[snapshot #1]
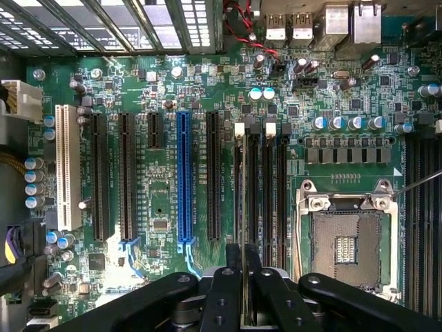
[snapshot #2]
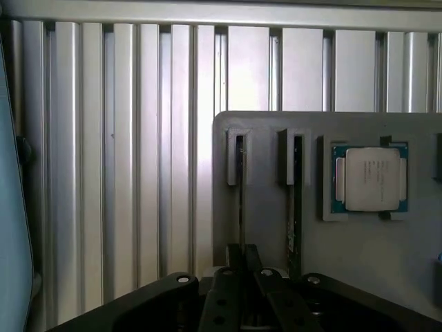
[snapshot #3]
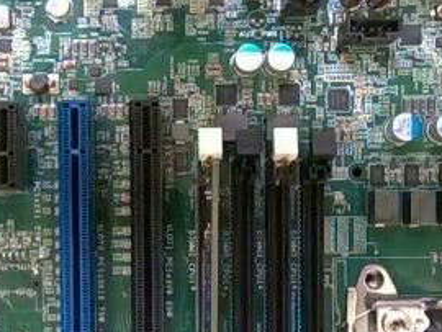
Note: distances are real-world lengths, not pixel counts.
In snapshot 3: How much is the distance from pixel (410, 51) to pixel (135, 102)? 8.4 centimeters
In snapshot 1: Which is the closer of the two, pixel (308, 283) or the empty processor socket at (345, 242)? Pixel (308, 283)
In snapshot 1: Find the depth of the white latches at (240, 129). 17.8 centimeters
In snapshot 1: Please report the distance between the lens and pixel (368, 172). 19.6 centimeters
